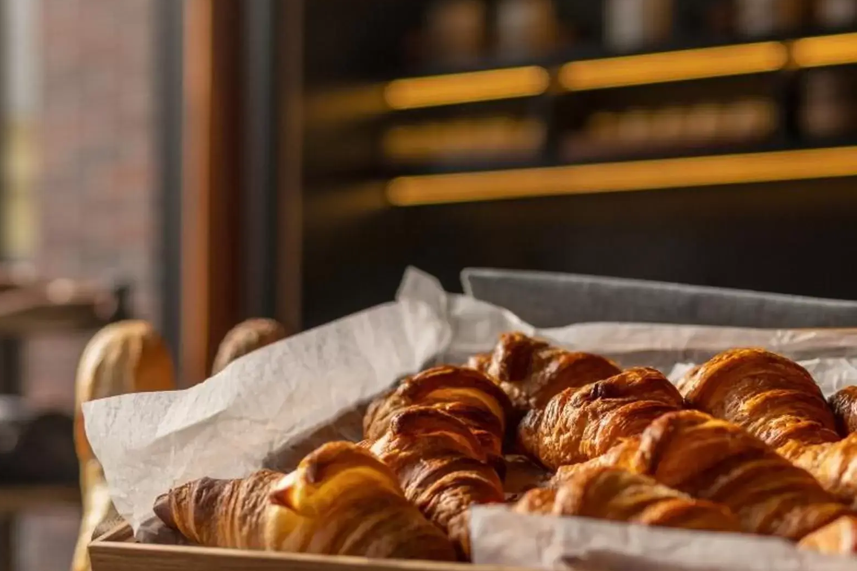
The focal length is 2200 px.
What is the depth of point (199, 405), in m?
1.238
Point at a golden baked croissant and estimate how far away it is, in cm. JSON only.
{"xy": [307, 511], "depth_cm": 109.2}
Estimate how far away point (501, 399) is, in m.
1.234
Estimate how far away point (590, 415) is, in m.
1.169
